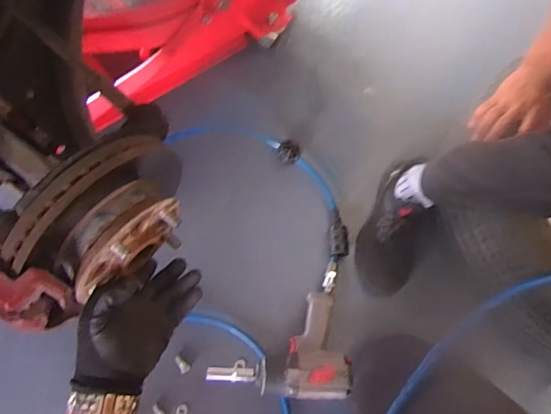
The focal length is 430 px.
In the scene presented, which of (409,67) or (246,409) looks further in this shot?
(409,67)

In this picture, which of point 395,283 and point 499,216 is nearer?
point 499,216

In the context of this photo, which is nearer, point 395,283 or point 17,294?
point 17,294

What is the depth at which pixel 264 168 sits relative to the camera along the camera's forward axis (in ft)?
2.905

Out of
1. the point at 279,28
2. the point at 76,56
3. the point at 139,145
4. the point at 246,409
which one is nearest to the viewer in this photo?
the point at 139,145

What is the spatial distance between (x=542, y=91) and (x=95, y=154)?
677 millimetres

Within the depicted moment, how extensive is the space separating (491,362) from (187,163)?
0.711 meters

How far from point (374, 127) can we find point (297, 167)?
0.222 m

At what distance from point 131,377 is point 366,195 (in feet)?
2.025

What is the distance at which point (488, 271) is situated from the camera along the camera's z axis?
70.5cm

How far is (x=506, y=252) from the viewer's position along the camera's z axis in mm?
682

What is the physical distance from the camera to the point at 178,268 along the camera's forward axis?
520 millimetres

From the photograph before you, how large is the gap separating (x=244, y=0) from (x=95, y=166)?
2.167 feet

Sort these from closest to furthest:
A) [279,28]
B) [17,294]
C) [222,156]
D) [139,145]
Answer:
1. [17,294]
2. [139,145]
3. [222,156]
4. [279,28]

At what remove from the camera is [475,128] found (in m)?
0.730

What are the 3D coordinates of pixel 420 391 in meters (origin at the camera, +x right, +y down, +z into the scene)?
(0.199, 0.254, 0.590)

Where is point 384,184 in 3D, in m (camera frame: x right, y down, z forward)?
(0.226, -0.046, 0.883)

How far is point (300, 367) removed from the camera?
2.378 ft

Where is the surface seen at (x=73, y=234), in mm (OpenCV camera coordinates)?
(-198, 27, 419)

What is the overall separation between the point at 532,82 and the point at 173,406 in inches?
32.28

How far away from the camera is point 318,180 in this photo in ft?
2.951

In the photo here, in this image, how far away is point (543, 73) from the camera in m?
0.681

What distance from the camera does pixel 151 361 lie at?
1.547ft
